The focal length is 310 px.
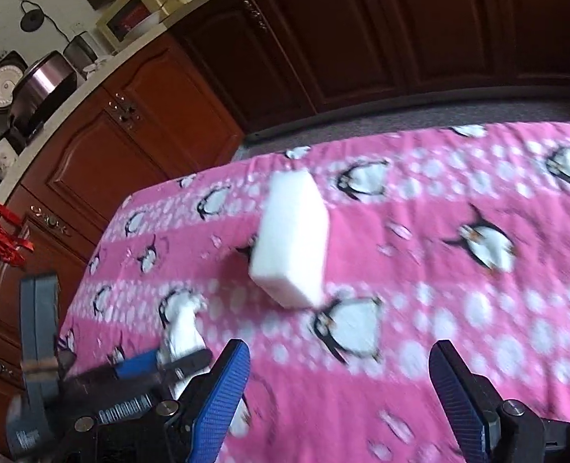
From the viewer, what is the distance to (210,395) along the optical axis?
81mm

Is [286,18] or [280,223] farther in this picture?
[286,18]

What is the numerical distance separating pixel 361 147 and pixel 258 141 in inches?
48.62

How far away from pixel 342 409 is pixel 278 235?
0.117m

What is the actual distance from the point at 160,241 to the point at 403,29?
1.014 metres

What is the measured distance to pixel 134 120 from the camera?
36.99 inches

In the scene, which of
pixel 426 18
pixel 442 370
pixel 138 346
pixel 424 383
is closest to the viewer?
pixel 442 370

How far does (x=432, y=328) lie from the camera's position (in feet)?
0.551

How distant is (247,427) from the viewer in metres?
0.190

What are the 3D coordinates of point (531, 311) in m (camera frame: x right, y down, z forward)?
(0.145, 0.044, 0.138)

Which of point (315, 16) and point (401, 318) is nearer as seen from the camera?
point (401, 318)

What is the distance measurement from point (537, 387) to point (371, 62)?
1.159 meters

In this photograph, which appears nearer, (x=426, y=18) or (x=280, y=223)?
(x=280, y=223)

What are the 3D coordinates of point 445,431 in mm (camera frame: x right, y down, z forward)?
(85, 109, 128)

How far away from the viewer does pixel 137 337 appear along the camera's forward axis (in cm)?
31.1

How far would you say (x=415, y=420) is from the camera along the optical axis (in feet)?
0.462

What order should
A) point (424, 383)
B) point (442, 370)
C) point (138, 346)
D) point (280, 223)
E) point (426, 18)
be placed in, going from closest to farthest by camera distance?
point (442, 370) → point (424, 383) → point (280, 223) → point (138, 346) → point (426, 18)

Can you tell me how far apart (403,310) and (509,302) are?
70mm

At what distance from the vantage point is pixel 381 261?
215 mm

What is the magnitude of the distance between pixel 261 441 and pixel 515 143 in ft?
1.021

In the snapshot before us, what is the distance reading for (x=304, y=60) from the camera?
106.7cm

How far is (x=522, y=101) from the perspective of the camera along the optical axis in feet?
2.844

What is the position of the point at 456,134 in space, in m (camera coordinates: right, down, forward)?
(0.155, -0.096, 0.249)
